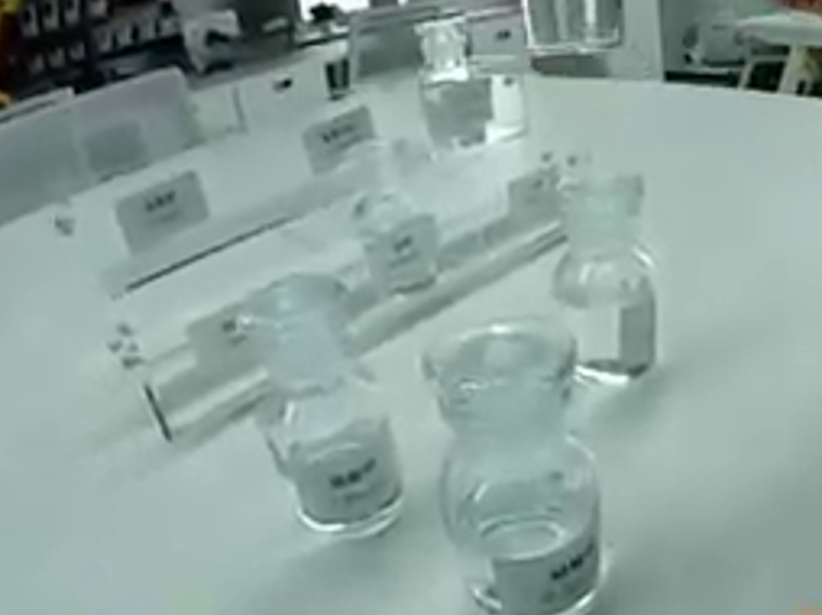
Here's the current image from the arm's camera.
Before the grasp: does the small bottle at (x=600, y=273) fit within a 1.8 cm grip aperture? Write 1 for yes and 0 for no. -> 0
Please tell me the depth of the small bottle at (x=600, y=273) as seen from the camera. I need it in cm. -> 28.9 cm
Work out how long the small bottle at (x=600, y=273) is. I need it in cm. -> 9.3 cm
